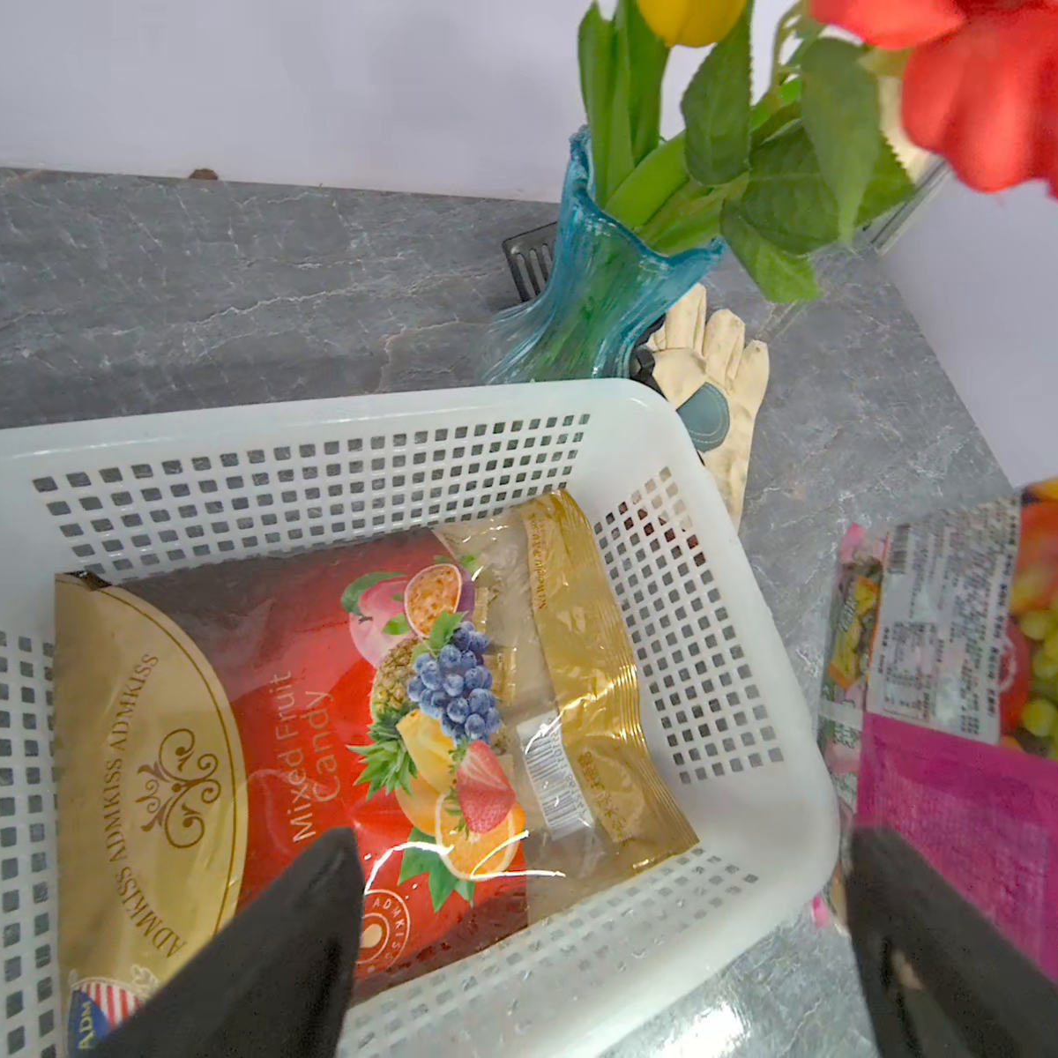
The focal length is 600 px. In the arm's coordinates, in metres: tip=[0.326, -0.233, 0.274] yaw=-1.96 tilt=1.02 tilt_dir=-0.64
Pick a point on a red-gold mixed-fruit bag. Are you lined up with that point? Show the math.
Red-gold mixed-fruit bag: at (393, 689)
Spot straight below the gripper: (425, 866)
Gap right in the picture ≈ -0.025 m
Gap up in the picture ≈ 0.068 m
Picture right, in the arm's axes = (cos(yaw), sin(yaw)) = (cos(-1.96), sin(-1.96)) = (-0.379, -0.925)
Picture up, in the arm's axes = (-sin(yaw), cos(yaw)) = (0.925, -0.379)
Move = gap right * picture right + gap up * picture up = -0.025 * (-0.379, -0.925) + 0.068 * (0.925, -0.379) = (0.072, -0.003) m
New position = tip + move = (0.326, -0.233) + (0.072, -0.003) = (0.398, -0.236) m
Length of the move = sqrt(0.072^2 + (-0.003)^2) = 0.072 m
Lined up (within 0.02 m)? 0.072 >= 0.02, so no
